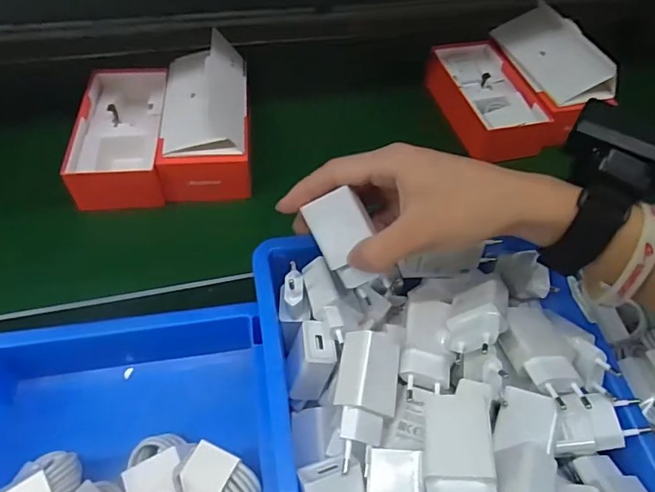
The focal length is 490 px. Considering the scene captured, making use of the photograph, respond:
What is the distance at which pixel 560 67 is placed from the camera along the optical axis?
59.2cm

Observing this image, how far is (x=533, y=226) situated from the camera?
283 mm

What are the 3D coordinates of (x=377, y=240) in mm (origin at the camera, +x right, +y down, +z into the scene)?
(30, -3, 295)

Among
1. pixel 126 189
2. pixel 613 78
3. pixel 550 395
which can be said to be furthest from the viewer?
pixel 613 78

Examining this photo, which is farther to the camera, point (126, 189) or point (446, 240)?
point (126, 189)

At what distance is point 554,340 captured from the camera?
336 millimetres

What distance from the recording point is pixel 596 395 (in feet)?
1.041

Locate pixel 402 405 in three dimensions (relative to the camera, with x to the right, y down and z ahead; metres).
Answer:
(0.049, 0.104, 0.319)

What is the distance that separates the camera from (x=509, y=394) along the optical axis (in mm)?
313

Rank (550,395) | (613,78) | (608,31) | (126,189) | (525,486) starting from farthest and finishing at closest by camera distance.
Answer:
(608,31)
(613,78)
(126,189)
(550,395)
(525,486)

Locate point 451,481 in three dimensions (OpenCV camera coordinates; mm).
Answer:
(64, 122, 254)

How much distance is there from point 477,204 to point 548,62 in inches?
16.56

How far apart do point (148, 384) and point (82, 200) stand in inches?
8.51

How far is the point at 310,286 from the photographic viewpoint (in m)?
0.368

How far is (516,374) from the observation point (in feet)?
1.075

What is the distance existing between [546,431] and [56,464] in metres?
0.305

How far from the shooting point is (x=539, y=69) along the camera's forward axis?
0.607m

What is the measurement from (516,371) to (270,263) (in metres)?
0.191

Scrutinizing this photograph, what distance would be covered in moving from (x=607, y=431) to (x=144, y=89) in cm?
60.5

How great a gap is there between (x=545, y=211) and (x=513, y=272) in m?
0.116

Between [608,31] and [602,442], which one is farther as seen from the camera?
[608,31]

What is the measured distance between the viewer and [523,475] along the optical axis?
0.848 feet
